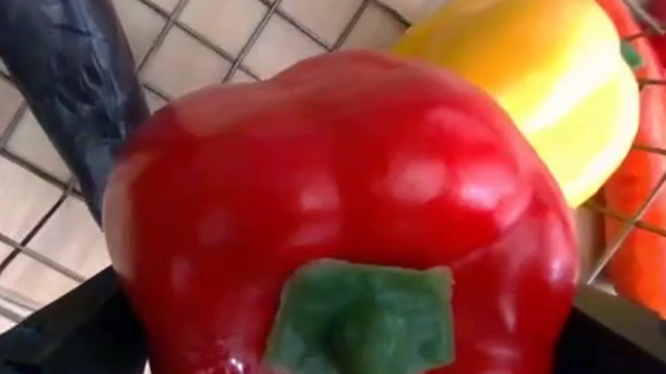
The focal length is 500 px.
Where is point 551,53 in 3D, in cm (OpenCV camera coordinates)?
(6.0, -3.7, 14.7)

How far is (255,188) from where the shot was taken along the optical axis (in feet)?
0.238

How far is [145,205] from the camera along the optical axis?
3.02 inches

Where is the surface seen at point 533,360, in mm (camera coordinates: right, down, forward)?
(31, 27, 81)

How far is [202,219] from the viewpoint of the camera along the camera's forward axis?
7.3 cm

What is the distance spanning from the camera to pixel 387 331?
70 millimetres

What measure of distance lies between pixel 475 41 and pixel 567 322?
92mm

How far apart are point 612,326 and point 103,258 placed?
181 millimetres

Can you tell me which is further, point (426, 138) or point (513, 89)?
point (513, 89)

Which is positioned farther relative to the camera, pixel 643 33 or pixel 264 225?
pixel 643 33

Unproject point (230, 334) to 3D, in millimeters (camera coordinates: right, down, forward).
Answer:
(-16, 23, 75)

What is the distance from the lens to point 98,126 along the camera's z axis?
0.164m

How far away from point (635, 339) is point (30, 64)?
6.73 inches

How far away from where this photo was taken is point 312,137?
0.075 metres

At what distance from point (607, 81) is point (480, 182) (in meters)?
0.105

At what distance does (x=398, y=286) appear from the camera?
0.239 ft

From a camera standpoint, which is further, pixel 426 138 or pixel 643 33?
pixel 643 33

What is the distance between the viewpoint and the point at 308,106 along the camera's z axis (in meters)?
0.081

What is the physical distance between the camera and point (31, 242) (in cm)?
18.8

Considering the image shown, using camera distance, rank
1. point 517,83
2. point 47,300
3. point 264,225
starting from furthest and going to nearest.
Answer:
point 47,300, point 517,83, point 264,225

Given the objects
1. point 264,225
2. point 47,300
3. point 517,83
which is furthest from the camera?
point 47,300

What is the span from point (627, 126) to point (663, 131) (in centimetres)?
6.6

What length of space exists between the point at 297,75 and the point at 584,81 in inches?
3.82
